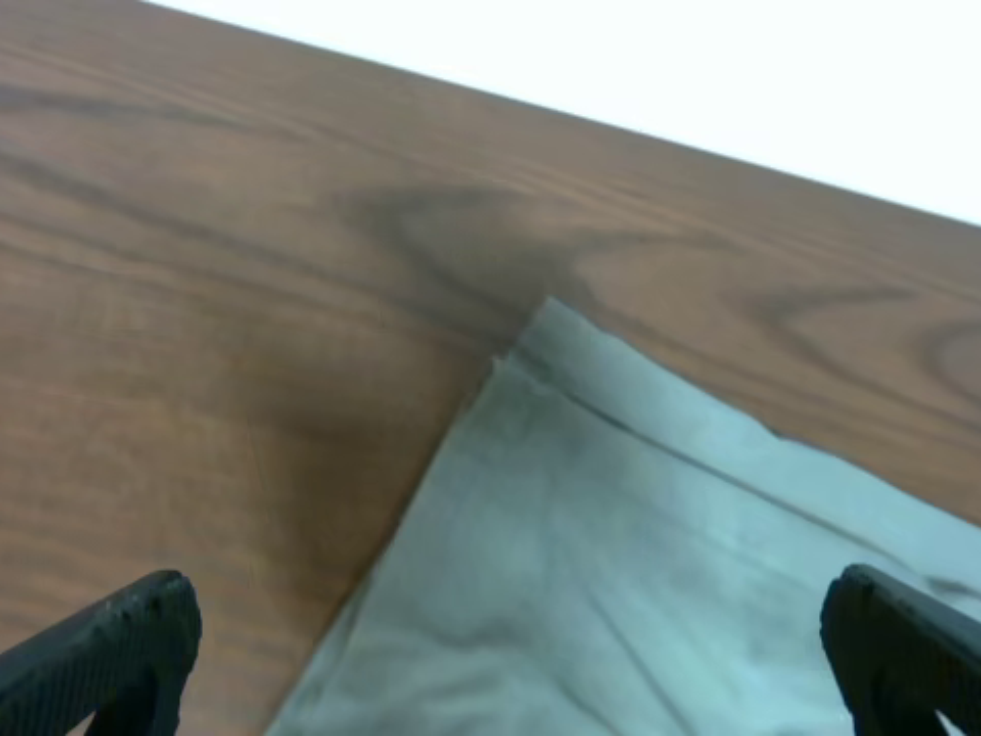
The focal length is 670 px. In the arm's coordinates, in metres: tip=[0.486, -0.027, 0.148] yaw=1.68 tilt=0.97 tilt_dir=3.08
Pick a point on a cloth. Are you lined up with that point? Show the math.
Cloth: pixel (587, 600)
Where the gripper would land if lowered straight down: (402, 671)
Error right in the image ≈ 0.067 m
Error up in the image ≈ 0.027 m
Image right, in the arm's axes = (cos(yaw), sin(yaw)) = (cos(1.68), sin(1.68)) = (-0.109, 0.994)
Image up, in the arm's axes = (-sin(yaw), cos(yaw)) = (-0.994, -0.109)
Move = error right * image right + error up * image up = 0.067 * (-0.109, 0.994) + 0.027 * (-0.994, -0.109) = (-0.034, 0.064) m
Target = tip + move = (0.486, -0.027) + (-0.034, 0.064) = (0.452, 0.037) m
Length of the move = sqrt((-0.034)^2 + 0.064^2) = 0.072 m
Lined up (within 0.02 m)? 0.072 >= 0.02, so no
